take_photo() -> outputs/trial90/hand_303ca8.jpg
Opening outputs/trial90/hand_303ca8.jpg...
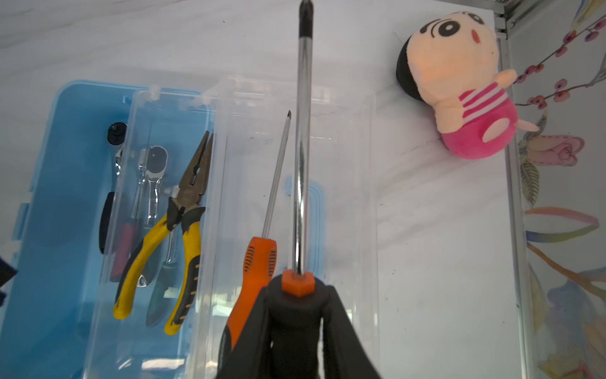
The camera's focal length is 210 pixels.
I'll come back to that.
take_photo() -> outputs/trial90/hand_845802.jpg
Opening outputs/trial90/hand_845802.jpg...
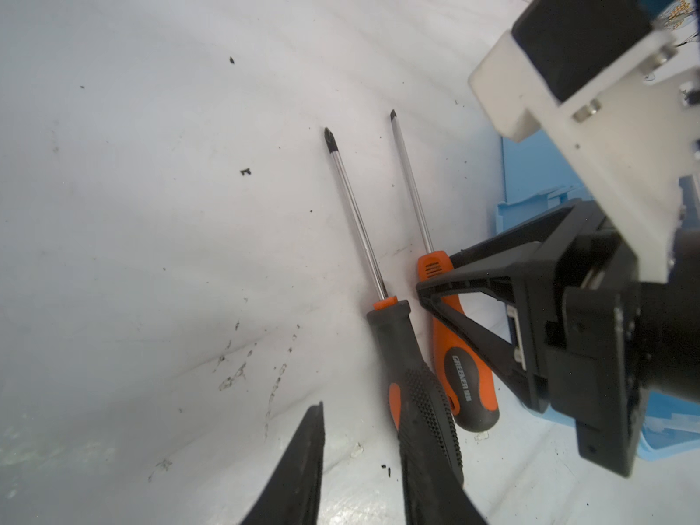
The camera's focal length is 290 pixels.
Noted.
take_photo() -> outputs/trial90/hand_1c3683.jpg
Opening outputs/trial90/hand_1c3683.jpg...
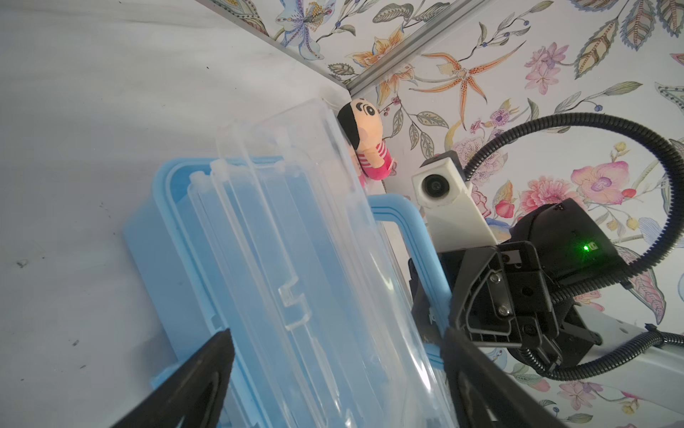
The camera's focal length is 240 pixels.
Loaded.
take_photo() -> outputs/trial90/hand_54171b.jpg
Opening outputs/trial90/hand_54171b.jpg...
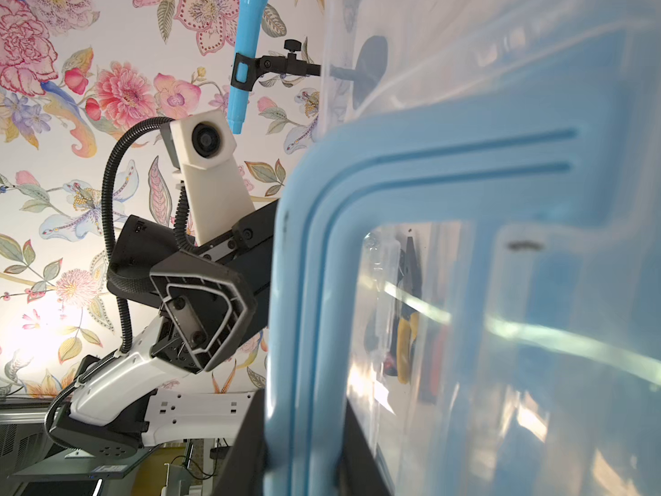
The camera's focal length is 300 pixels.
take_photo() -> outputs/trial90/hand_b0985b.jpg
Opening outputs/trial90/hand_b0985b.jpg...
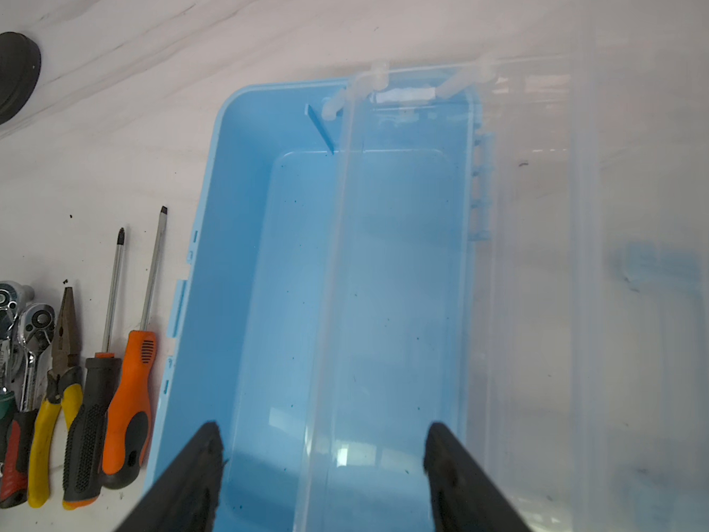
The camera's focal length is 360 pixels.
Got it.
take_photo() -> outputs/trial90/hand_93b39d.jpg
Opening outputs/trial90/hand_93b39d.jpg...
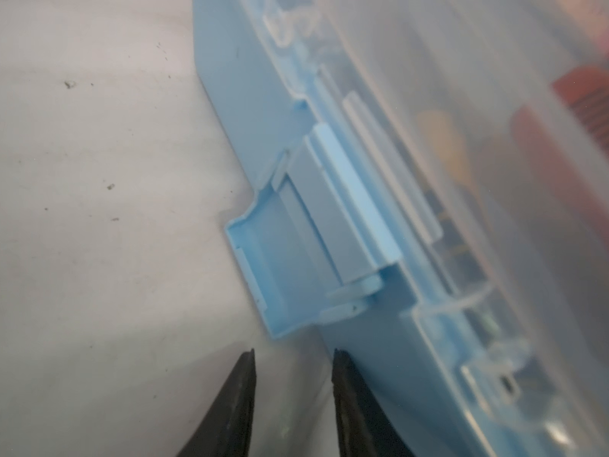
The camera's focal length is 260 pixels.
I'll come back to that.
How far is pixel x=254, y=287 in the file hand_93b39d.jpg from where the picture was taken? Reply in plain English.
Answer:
It's roughly 0.102 metres from the lens.
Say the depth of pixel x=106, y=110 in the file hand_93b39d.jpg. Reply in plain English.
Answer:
About 0.111 metres.
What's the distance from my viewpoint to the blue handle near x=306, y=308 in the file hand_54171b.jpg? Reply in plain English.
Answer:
It's roughly 0.062 metres from the lens.
